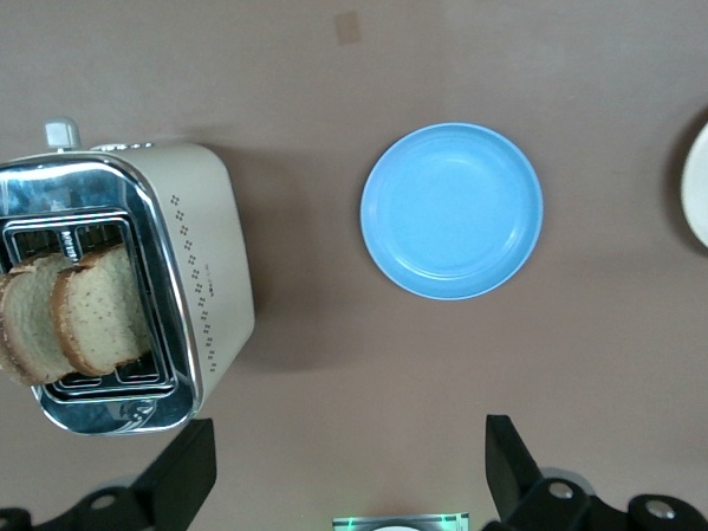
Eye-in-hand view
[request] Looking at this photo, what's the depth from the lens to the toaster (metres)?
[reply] About 0.361 m.
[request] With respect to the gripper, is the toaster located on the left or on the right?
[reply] Left.
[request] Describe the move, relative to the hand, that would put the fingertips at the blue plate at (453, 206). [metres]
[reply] Right 0.090 m, up 0.082 m and forward 0.363 m.
